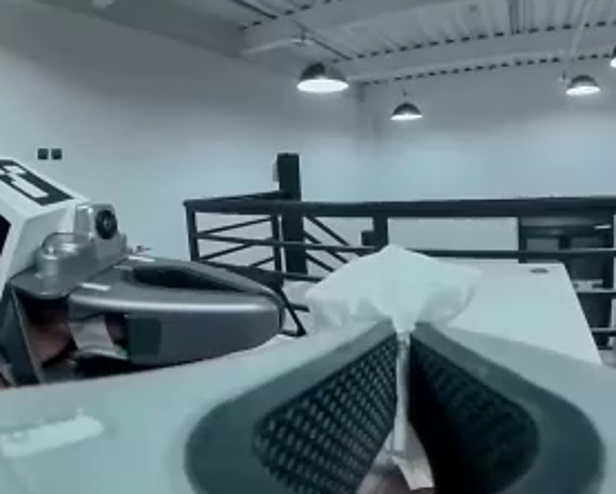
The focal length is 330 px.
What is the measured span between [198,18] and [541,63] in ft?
17.007

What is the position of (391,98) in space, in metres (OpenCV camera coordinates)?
(1.350, -2.514, 5.196)

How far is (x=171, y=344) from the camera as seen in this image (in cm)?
16.8

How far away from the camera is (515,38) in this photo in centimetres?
331.0

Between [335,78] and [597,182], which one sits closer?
[335,78]

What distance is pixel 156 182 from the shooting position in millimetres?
3277

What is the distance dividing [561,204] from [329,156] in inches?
173.51

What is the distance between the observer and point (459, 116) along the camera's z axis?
16.126ft

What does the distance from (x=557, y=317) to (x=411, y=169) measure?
5250 mm

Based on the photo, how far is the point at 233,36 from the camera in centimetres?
355.3

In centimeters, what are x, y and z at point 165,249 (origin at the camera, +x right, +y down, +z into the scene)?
(-142.0, 5.9, 344.8)

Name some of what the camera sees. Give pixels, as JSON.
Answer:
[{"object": "tissue", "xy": [386, 293]}]

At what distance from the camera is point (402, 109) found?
189.48 inches

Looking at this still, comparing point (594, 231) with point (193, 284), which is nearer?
point (193, 284)

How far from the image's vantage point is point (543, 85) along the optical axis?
406.3cm

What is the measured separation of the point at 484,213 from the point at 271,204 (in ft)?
3.698

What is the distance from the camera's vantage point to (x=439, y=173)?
540.5 cm

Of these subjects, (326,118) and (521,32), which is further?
(326,118)
